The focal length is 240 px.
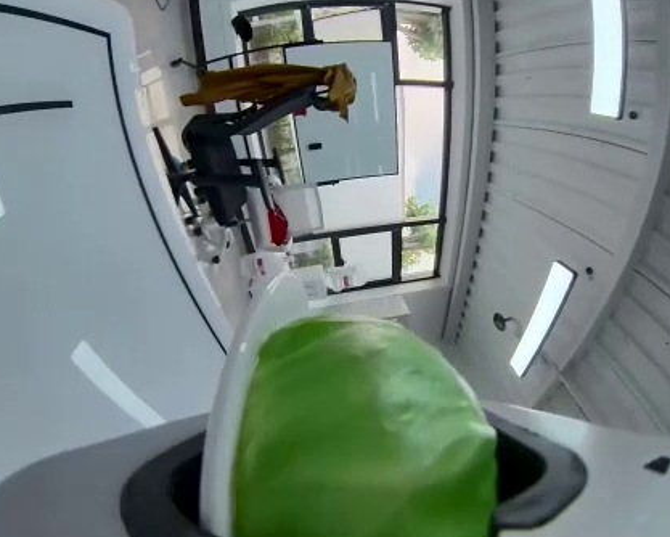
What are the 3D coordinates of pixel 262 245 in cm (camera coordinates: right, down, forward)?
(-54.2, -17.8, 179.7)

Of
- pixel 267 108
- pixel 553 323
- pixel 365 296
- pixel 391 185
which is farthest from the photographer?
pixel 365 296

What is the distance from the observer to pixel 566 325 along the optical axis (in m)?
1.516

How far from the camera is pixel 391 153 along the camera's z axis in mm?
2066

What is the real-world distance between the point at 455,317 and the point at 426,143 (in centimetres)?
260.2

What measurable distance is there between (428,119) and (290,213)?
76.91 inches

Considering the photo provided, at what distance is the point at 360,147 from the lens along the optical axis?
202.4cm

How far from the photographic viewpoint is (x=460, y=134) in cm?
234.3

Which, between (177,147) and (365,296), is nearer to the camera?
(177,147)

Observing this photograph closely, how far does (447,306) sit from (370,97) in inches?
120.40

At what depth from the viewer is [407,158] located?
2.717m

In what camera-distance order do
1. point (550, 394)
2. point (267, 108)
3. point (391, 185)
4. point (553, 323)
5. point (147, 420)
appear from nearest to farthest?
1. point (147, 420)
2. point (267, 108)
3. point (553, 323)
4. point (550, 394)
5. point (391, 185)

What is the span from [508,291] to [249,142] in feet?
10.062

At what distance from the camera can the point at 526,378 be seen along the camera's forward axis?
2.033 meters

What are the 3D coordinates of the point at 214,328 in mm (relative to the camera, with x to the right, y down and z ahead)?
(-188, 91, 351)

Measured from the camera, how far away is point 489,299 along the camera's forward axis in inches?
107.99

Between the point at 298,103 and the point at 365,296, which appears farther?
the point at 365,296

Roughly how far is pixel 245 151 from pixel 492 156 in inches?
99.91

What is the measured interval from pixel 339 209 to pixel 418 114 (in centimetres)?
145.3

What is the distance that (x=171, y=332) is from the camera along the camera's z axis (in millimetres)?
252

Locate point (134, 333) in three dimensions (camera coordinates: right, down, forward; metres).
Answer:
(-0.195, 0.059, 0.195)

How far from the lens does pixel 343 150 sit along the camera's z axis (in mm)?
2029

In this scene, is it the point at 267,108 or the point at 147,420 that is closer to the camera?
the point at 147,420
